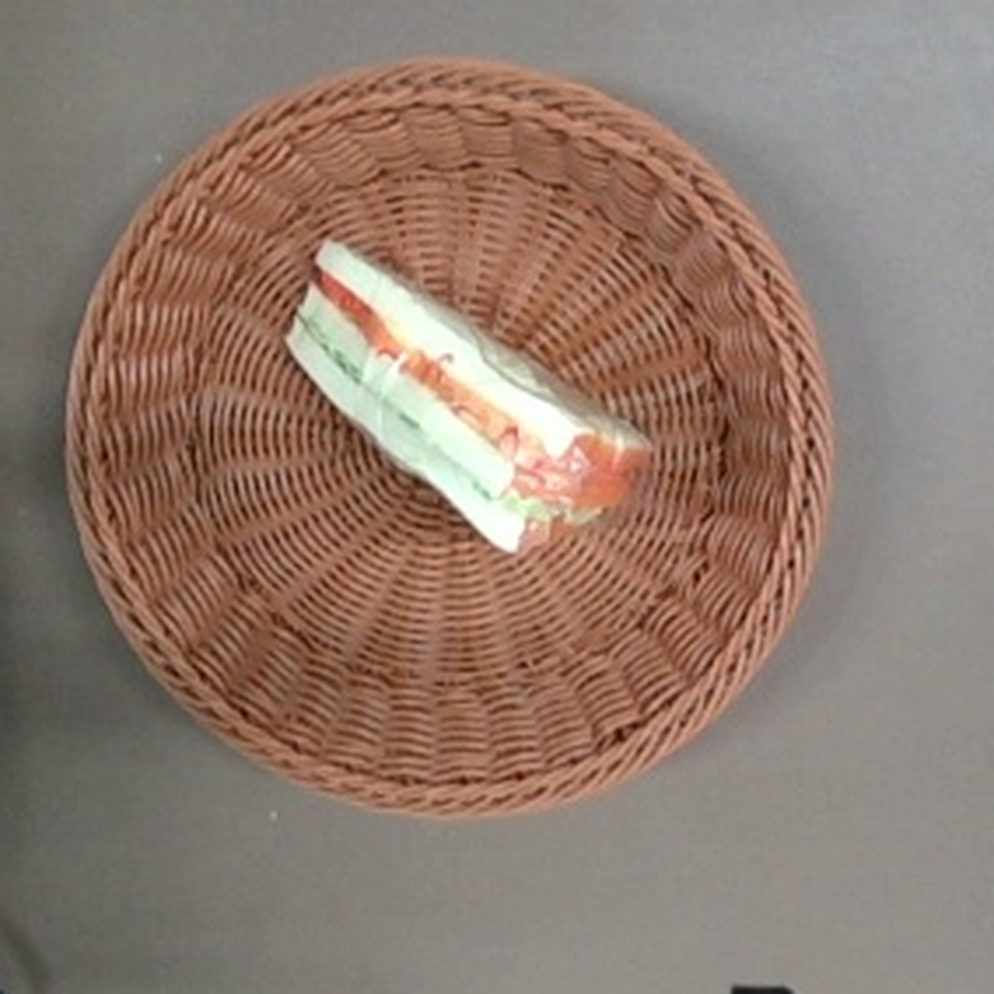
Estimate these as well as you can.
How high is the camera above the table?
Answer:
55.9 centimetres
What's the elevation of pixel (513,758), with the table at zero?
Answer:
4.2 centimetres
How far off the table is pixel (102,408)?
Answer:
5.0 centimetres
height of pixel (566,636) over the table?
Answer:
1.6 centimetres
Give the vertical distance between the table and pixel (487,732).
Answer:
3.0 centimetres
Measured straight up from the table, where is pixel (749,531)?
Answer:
3.9 centimetres
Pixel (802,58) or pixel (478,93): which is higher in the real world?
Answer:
pixel (478,93)
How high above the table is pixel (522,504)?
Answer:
13.1 centimetres
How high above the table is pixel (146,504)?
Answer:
3.5 centimetres
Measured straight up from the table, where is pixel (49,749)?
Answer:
0.0 centimetres
